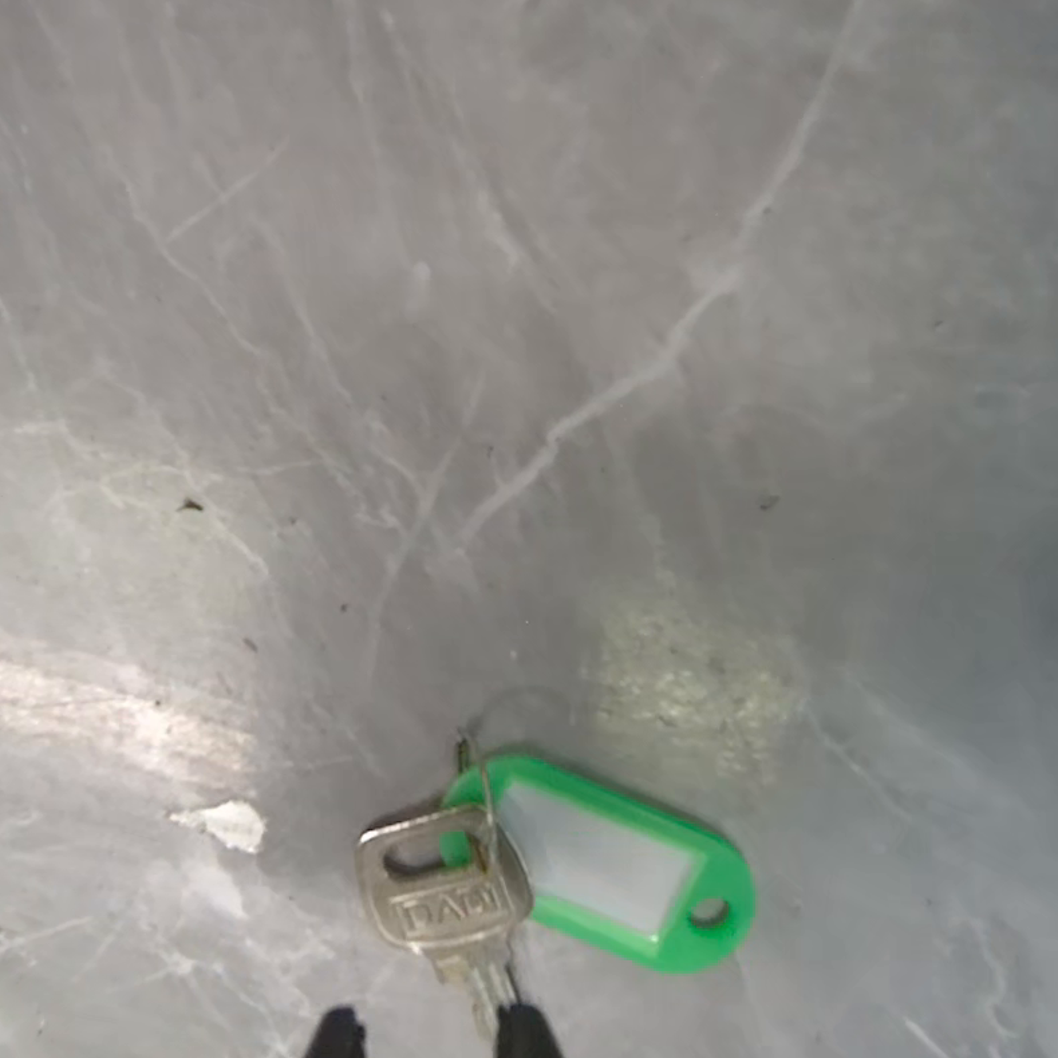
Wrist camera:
1. If the picture were rotated 90 degrees to the right, would the green-tagged key located at column 643, row 884 sit below or above the silver key located at column 447, row 912?
below
2. Counting objects from the left edge of the photo, would the silver key located at column 447, row 912 be counted before the green-tagged key located at column 643, row 884?
yes
